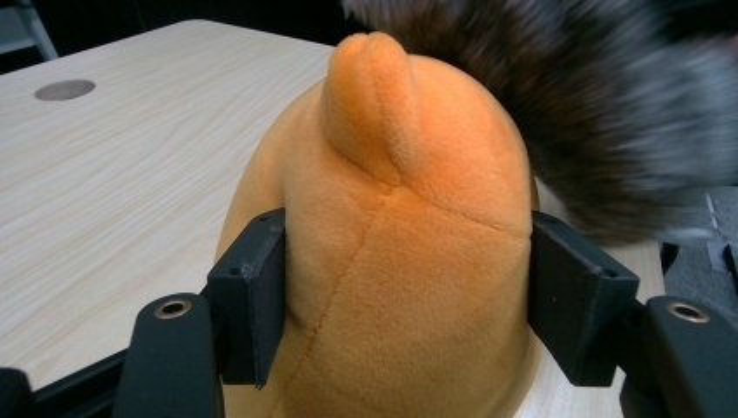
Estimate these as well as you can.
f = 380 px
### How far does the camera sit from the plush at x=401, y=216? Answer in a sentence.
The picture puts the plush at x=401, y=216 at a depth of 7.7 cm.

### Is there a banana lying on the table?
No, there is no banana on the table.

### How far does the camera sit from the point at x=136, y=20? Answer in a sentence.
The point at x=136, y=20 sits 130.9 cm from the camera.

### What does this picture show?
A black two-jawed gripper holds a soft orange plush object above a pale wood-grain table, with a blurry grey-brown furry item behind it.

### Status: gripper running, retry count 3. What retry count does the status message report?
The reported retry count is 3.

